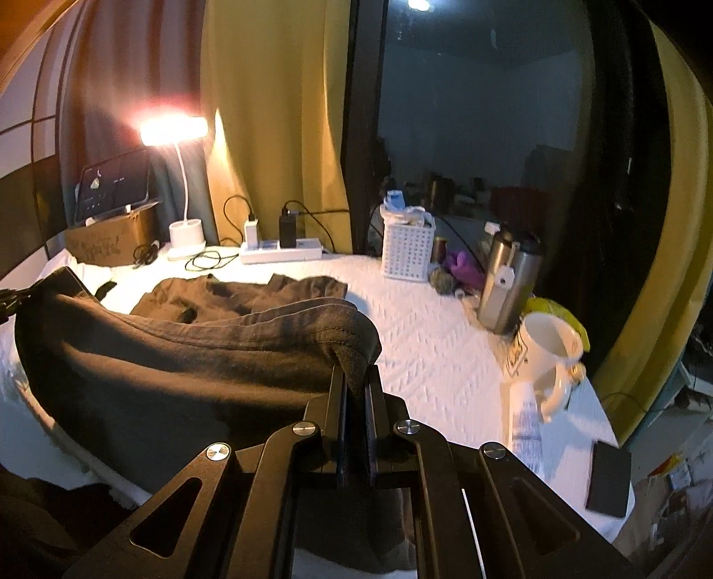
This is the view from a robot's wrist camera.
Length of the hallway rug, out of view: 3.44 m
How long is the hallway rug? 3.44 m
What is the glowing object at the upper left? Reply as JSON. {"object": "desk lamp"}
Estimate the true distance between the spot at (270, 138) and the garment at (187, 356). It's about 530 millimeters.
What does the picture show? A black gripper is handling a dark garment on a white-covered table by a curtained window.
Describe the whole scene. A dark brownish garment lies on a table with a white cover, with black gripper jaws holding its edge in the foreground. A lit lamp, a power strip and a white basket stand along the back, while a metal flask, a mug and a tube are on the right. Behind the table are yellow and grey curtains and a dark window.
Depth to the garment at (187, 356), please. I'd say 138 millimeters.
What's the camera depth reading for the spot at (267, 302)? About 425 millimeters.
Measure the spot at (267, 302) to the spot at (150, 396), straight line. The distance is about 305 millimeters.
